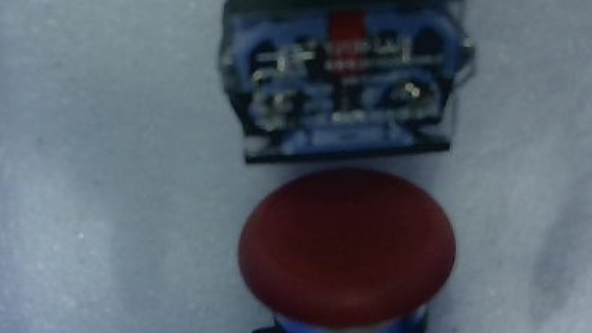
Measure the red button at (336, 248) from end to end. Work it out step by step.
True span ≈ 3.9 cm
Endpoints: (239, 248), (454, 248)
Span in the image = 454 - 239 = 215 px
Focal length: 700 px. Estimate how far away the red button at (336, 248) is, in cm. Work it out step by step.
Distance = focal length × true span / span in the image = 700 × 3.9 / 215 = 12.7 cm
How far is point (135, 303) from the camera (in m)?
0.16
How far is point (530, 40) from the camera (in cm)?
13.3
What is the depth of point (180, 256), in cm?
15.3
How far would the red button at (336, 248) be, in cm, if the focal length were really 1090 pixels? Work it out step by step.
Distance = focal length × true span / span in the image = 1090 × 3.9 / 215 = 19.8 cm
